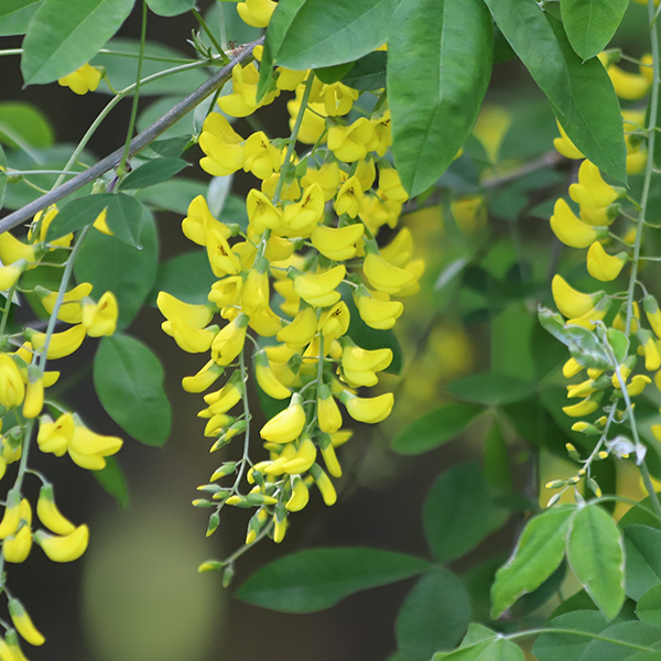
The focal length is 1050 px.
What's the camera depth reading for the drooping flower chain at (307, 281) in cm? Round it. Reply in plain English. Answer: Its depth is about 36 centimeters.
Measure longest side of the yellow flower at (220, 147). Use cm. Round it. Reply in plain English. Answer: 2 centimeters end to end.
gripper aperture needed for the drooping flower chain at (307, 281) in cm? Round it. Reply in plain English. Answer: Close to 8 centimeters.
